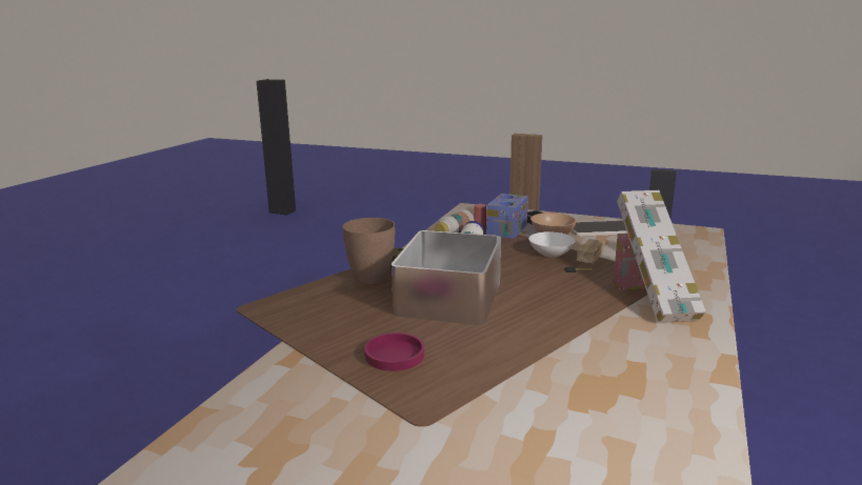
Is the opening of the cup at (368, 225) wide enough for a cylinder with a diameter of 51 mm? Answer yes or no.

Yes.

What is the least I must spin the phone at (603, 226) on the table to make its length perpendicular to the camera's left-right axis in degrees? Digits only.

85

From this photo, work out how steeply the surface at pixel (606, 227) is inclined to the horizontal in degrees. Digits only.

2

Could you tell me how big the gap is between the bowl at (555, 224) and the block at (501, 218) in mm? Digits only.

21

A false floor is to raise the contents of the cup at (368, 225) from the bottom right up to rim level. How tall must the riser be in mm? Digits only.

91

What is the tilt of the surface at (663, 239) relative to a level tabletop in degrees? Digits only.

36

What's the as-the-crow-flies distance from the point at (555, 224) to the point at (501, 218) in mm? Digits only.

126

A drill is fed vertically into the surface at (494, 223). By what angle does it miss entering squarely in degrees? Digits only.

90

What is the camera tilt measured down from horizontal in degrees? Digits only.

20

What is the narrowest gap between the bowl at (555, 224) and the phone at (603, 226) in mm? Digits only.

14

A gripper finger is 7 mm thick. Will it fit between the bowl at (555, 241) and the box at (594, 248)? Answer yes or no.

Yes.

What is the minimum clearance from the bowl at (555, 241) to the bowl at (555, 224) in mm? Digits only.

27

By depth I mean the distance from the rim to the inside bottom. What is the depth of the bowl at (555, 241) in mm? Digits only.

27

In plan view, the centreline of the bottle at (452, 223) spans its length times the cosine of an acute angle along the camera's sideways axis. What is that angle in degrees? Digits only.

52

